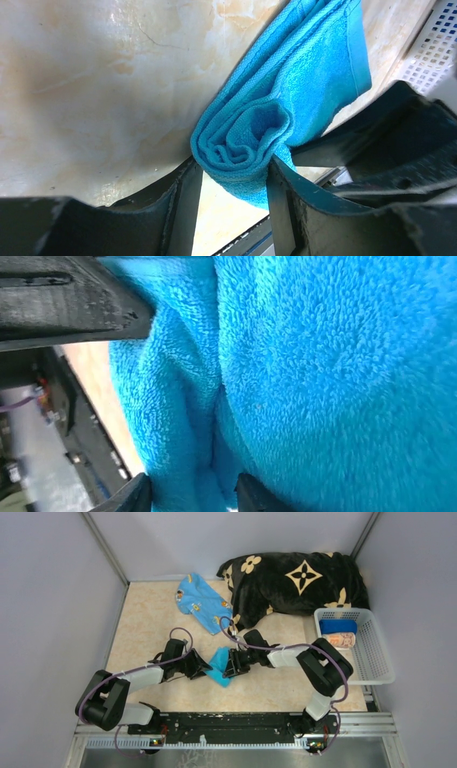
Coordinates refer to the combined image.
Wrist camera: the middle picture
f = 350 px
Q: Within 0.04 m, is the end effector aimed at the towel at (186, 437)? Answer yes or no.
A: Yes.
